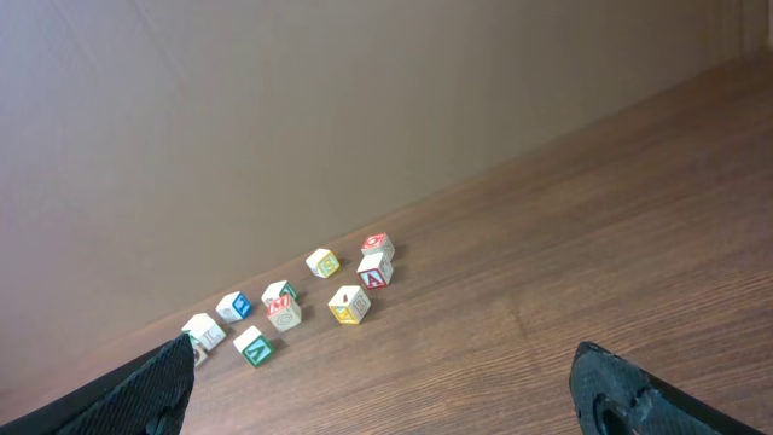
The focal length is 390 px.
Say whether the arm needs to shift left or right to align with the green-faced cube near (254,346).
Left.

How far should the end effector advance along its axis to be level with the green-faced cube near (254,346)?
Approximately 26.9 cm.

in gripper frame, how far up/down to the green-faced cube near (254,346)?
24.6 cm down.

